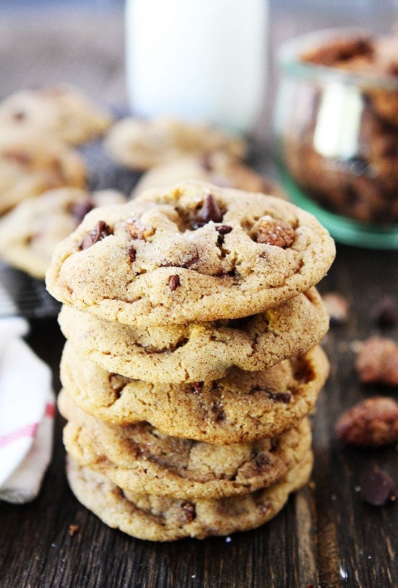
Confirm or deny: the stack of cookies is wider than 4.7 centimeters. Return a boolean.
Answer: true
